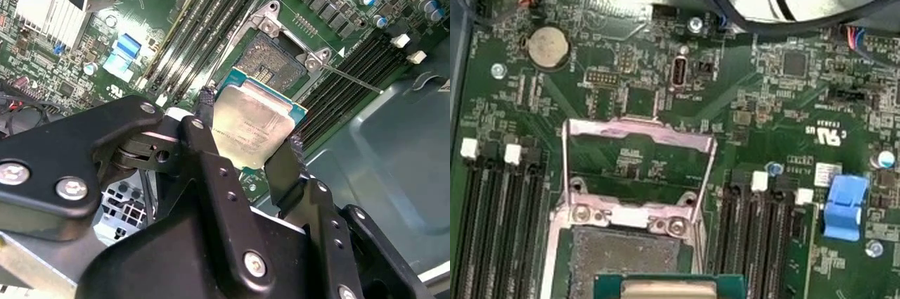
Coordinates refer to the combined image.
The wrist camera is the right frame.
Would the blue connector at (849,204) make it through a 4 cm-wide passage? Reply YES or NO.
YES
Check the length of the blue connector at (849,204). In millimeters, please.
31 mm
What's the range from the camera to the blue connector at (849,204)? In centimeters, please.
25.1 cm
